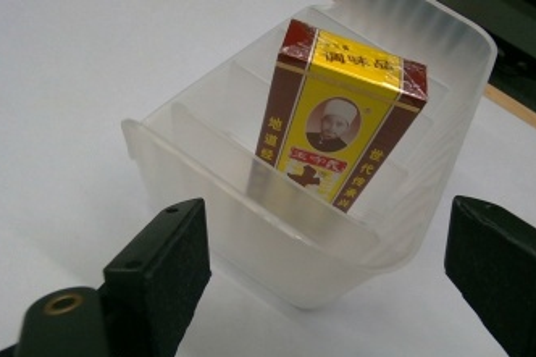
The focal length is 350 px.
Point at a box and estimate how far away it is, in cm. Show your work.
Pixel: (347, 97)
Edges: (268, 97), (396, 142)
Span in pixels = √((396 − 268)² + (142 − 97)²) = 136 px
Actual span ≈ 5.9 cm
Distance = focal length × actual span / span in pixels = 350 × 5.9 / 136 = 15.2 cm
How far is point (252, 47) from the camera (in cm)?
24.6
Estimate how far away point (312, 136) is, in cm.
16.0
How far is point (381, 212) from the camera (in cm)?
23.2
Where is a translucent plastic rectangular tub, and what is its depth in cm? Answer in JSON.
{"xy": [309, 249], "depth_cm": 13.0}
